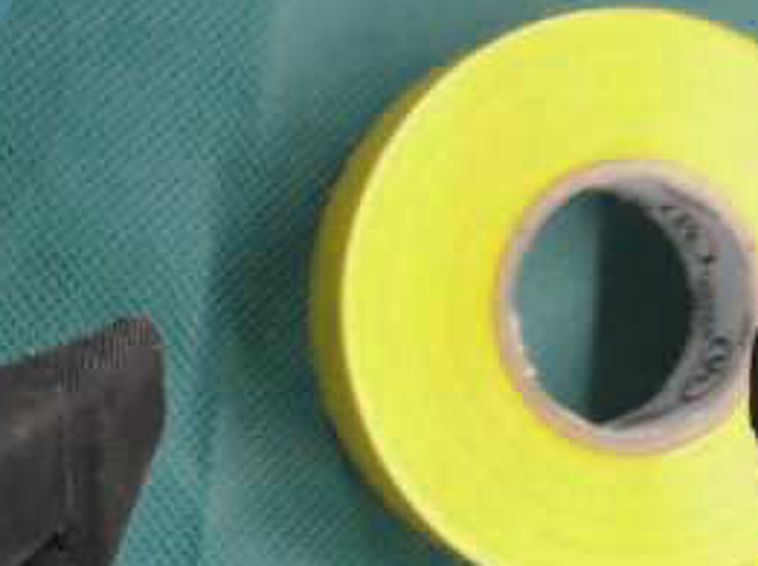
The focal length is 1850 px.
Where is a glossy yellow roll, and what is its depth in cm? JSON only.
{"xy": [651, 108], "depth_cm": 22.9}
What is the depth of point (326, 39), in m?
0.238
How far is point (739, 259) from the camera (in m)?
0.235
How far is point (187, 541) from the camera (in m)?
0.232
